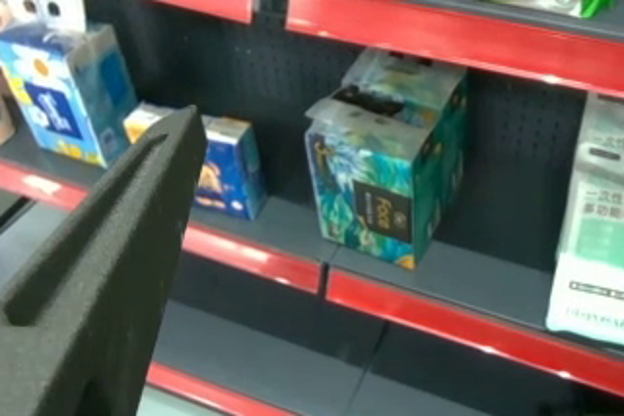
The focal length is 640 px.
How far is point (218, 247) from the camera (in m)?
0.82
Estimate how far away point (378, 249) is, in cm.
79.0
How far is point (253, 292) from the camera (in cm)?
115.1
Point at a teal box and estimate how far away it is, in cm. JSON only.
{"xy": [63, 67], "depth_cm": 78.6}
